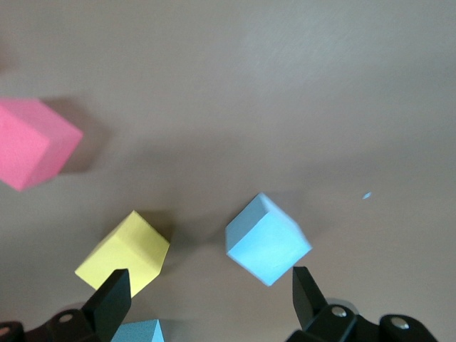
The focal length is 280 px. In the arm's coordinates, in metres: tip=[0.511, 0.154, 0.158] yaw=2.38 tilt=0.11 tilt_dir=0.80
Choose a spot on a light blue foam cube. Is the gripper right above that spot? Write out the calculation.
Light blue foam cube: pixel (266, 242)
Spot straight below the gripper: (219, 192)
Offset right in the picture ≈ 0.048 m
Offset up in the picture ≈ -0.034 m
Picture right, in the arm's axes = (cos(yaw), sin(yaw)) = (cos(2.38), sin(2.38)) = (-0.724, 0.690)
Picture up, in the arm's axes = (-sin(yaw), cos(yaw)) = (-0.690, -0.724)
Move = offset right * picture right + offset up * picture up = 0.048 * (-0.724, 0.690) + (-0.034) * (-0.690, -0.724) = (-0.011, 0.058) m
New position = tip + move = (0.511, 0.154) + (-0.011, 0.058) = (0.500, 0.212) m
Length of the move = sqrt((-0.011)^2 + 0.058^2) = 0.059 m
Lined up (within 0.02 m)? 0.059 >= 0.02, so no
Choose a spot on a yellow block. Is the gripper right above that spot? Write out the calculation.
Yellow block: pixel (133, 247)
Spot straight below the gripper: (219, 192)
Offset right in the picture ≈ -0.085 m
Offset up in the picture ≈ -0.040 m
Picture right, in the arm's axes = (cos(yaw), sin(yaw)) = (cos(2.38), sin(2.38)) = (-0.724, 0.690)
Picture up, in the arm's axes = (-sin(yaw), cos(yaw)) = (-0.690, -0.724)
Move = offset right * picture right + offset up * picture up = -0.085 * (-0.724, 0.690) + (-0.040) * (-0.690, -0.724) = (0.089, -0.030) m
New position = tip + move = (0.511, 0.154) + (0.089, -0.030) = (0.600, 0.124) m
Length of the move = sqrt(0.089^2 + (-0.030)^2) = 0.094 m
Lined up (within 0.02 m)? 0.094 >= 0.02, so no
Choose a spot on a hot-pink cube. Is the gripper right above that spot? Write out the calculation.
Hot-pink cube: pixel (38, 140)
Spot straight below the gripper: (219, 192)
Offset right in the picture ≈ -0.157 m
Offset up in the picture ≈ 0.070 m
Picture right, in the arm's axes = (cos(yaw), sin(yaw)) = (cos(2.38), sin(2.38)) = (-0.724, 0.690)
Picture up, in the arm's axes = (-sin(yaw), cos(yaw)) = (-0.690, -0.724)
Move = offset right * picture right + offset up * picture up = -0.157 * (-0.724, 0.690) + 0.070 * (-0.690, -0.724) = (0.065, -0.159) m
New position = tip + move = (0.511, 0.154) + (0.065, -0.159) = (0.576, -0.005) m
Length of the move = sqrt(0.065^2 + (-0.159)^2) = 0.172 m
Lined up (within 0.02 m)? 0.172 >= 0.02, so no
